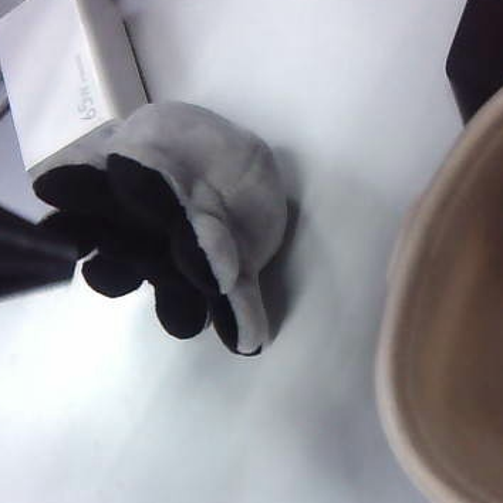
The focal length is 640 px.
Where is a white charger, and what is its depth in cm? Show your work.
Location: (68, 64)
Edges: (8, 92), (133, 56)
Size in pixels = √((133 − 8)² + (92 − 56)²) = 130 px
Physical size ≈ 4.9 cm
Distance from the camera = focal length × physical size / size in pixels = 640 × 4.9 / 130 = 24.1 cm
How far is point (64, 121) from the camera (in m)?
0.231
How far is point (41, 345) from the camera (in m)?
0.263
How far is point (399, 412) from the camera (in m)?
0.154
